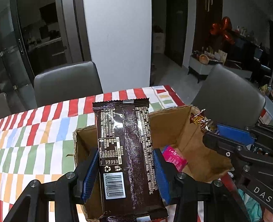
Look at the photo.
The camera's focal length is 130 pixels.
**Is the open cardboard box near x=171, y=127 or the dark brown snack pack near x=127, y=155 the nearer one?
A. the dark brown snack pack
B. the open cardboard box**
A

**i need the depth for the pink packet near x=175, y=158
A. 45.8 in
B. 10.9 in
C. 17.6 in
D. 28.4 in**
B

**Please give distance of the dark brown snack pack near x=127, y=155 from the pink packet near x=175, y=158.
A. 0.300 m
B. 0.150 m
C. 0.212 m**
C

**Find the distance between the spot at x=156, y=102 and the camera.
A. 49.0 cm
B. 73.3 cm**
A

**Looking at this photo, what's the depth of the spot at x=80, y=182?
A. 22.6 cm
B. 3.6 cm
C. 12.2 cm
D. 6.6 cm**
D

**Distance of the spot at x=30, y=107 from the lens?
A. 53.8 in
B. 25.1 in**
A

